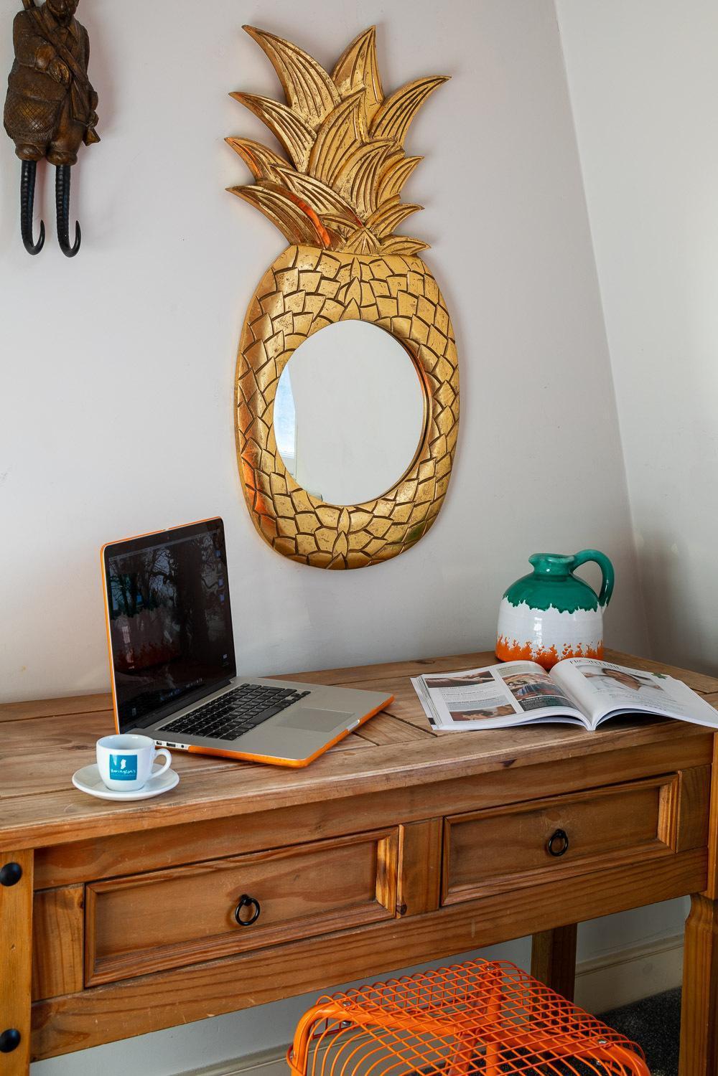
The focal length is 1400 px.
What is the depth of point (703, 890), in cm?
228.0
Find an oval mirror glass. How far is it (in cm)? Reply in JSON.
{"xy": [348, 413], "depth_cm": 245.7}
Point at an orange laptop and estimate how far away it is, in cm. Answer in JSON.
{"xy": [202, 658], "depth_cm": 215.9}
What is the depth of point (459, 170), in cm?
256.9
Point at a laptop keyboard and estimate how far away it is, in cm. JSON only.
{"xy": [236, 711], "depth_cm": 208.6}
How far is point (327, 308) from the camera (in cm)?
240.5
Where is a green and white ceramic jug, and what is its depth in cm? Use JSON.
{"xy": [554, 611], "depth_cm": 237.7}
